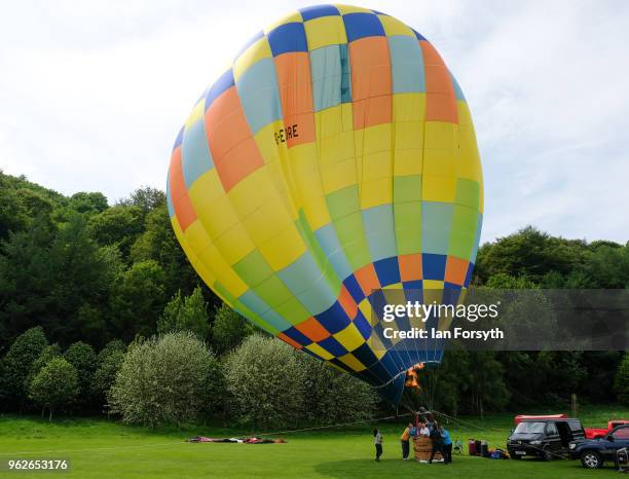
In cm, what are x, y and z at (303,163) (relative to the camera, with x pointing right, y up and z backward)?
(-29, 201, -1628)

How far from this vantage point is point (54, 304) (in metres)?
56.1

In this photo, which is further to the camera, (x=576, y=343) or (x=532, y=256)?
(x=532, y=256)

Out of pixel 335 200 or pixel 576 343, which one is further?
pixel 576 343

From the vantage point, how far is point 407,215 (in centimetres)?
1662

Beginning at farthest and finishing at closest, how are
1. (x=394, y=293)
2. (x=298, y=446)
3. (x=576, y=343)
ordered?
(x=576, y=343) > (x=298, y=446) > (x=394, y=293)

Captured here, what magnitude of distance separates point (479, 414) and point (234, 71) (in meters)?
40.8

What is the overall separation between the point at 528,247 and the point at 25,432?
62.4 meters

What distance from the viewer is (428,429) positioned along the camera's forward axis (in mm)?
18047

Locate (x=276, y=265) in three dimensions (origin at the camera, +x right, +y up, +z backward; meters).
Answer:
(-0.98, -0.68, -15.91)

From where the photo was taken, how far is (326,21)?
1734 centimetres

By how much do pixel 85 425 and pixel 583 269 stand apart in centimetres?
6030

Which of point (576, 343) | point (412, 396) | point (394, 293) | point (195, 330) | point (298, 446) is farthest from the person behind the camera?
point (576, 343)

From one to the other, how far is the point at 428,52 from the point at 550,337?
4694 cm

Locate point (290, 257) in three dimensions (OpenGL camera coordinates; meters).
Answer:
(-0.62, -0.46, -15.67)

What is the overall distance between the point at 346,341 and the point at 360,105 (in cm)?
639

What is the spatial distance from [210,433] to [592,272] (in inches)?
2132

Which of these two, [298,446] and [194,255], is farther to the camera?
[298,446]

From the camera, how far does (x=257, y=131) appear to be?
53.5 ft

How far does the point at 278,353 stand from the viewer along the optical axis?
144ft

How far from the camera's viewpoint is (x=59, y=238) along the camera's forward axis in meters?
59.7

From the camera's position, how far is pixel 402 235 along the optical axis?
16.5m

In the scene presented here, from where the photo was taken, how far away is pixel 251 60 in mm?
17141
